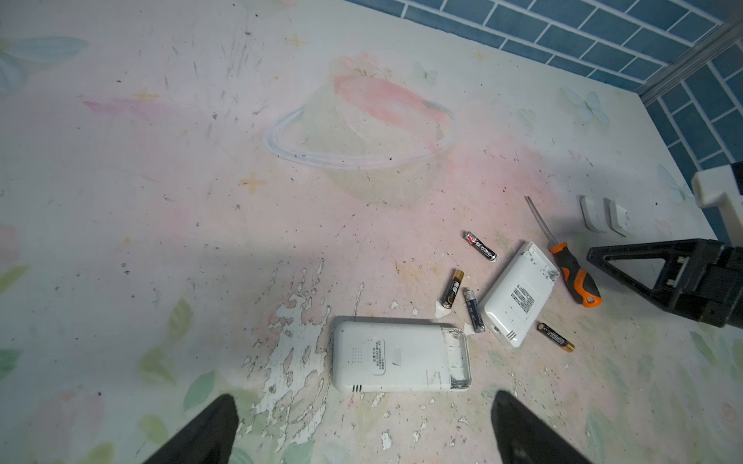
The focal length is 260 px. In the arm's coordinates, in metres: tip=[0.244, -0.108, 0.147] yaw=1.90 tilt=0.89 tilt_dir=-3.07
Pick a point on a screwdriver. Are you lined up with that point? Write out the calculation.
Screwdriver: pixel (581, 285)
Going straight down, the gripper lands at: (308, 383)
Error right in the picture ≈ 0.325 m
Error up in the picture ≈ 0.095 m
Picture right, in the arm's axes = (cos(yaw), sin(yaw)) = (cos(1.90), sin(1.90)) = (-0.323, 0.946)
Picture up, in the arm's axes = (-sin(yaw), cos(yaw)) = (-0.946, -0.323)
Move = error right * picture right + error up * picture up = 0.325 * (-0.323, 0.946) + 0.095 * (-0.946, -0.323) = (-0.195, 0.277) m
Target = tip + move = (0.244, -0.108) + (-0.195, 0.277) = (0.049, 0.169) m
Distance to move = sqrt((-0.195)^2 + 0.277^2) = 0.339 m
Lined up (within 0.02 m)? 0.339 >= 0.02, so no
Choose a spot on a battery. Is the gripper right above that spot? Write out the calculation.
Battery: pixel (488, 253)
Going straight down, the gripper lands at: (308, 383)
Error right in the picture ≈ 0.204 m
Error up in the picture ≈ 0.127 m
Picture right, in the arm's axes = (cos(yaw), sin(yaw)) = (cos(1.90), sin(1.90)) = (-0.323, 0.946)
Picture up, in the arm's axes = (-sin(yaw), cos(yaw)) = (-0.946, -0.323)
Move = error right * picture right + error up * picture up = 0.204 * (-0.323, 0.946) + 0.127 * (-0.946, -0.323) = (-0.186, 0.152) m
Target = tip + move = (0.244, -0.108) + (-0.186, 0.152) = (0.058, 0.044) m
Distance to move = sqrt((-0.186)^2 + 0.152^2) = 0.240 m
Lined up (within 0.02 m)? 0.240 >= 0.02, so no
